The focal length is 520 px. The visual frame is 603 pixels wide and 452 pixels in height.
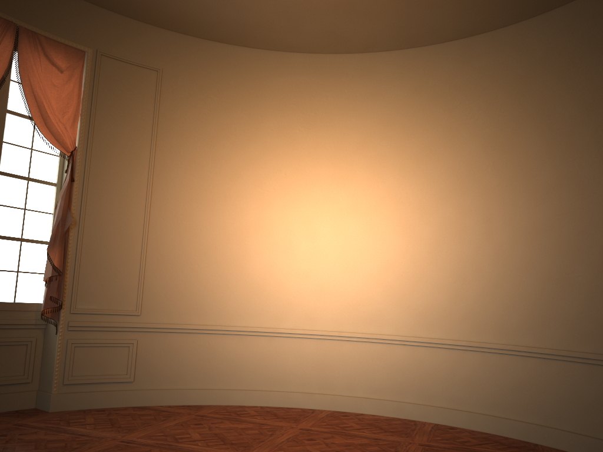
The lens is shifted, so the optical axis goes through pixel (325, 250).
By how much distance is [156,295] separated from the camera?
579 centimetres

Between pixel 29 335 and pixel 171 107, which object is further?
pixel 171 107

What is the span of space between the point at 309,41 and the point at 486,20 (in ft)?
6.55

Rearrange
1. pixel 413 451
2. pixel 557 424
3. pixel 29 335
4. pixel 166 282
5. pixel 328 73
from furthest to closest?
pixel 328 73 → pixel 166 282 → pixel 29 335 → pixel 557 424 → pixel 413 451

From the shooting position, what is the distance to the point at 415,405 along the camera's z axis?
222 inches

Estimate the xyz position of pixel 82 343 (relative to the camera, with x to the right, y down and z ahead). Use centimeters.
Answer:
(-250, 96, 535)

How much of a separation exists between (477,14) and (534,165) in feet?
5.54

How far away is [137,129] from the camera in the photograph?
5.81m

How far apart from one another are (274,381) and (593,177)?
3.95m

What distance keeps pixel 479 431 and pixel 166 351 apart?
3.43m

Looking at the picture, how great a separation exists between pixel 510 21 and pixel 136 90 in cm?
413

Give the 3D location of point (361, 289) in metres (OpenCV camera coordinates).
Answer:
(0.41, 0.46, 6.04)

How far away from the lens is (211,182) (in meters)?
6.12

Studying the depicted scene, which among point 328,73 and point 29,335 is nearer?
point 29,335

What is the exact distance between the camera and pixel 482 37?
18.9ft

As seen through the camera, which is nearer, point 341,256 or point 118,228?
point 118,228

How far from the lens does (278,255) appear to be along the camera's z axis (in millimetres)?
6177

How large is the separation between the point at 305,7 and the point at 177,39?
1.65 metres

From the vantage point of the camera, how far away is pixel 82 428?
15.0 ft

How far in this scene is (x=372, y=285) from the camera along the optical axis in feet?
19.7

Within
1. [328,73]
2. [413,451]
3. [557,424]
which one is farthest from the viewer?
[328,73]

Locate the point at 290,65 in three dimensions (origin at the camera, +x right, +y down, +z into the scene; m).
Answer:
(-0.44, -2.27, 6.42)

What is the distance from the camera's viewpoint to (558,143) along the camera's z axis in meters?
5.07
